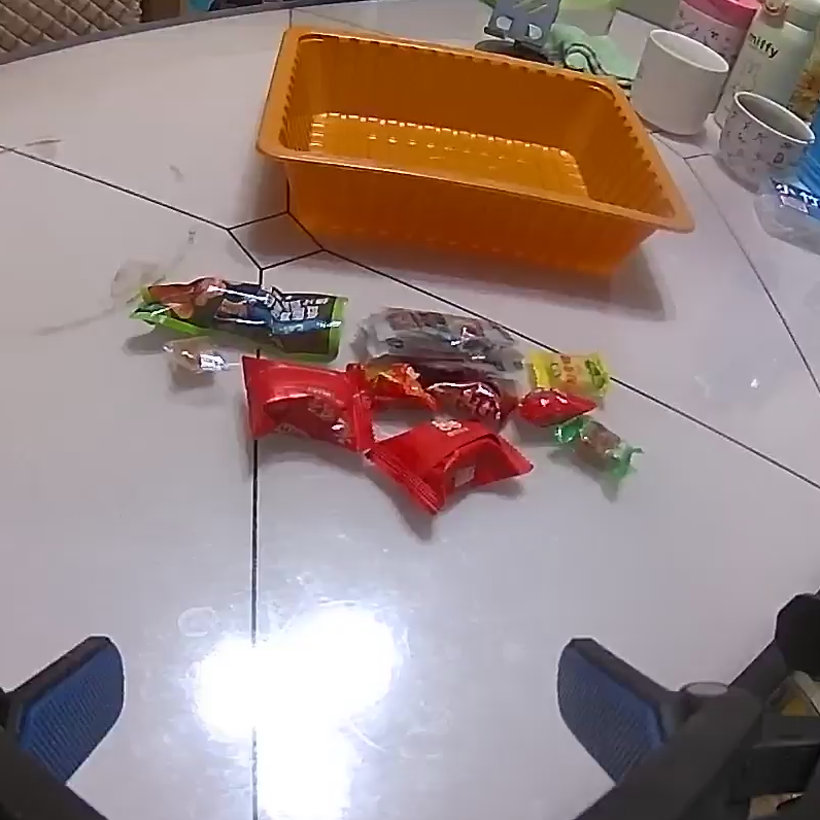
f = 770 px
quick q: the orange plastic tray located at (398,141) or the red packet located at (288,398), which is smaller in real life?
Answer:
The red packet
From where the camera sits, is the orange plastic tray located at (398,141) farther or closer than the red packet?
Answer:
Farther
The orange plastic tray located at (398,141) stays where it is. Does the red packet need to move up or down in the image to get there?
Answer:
Up
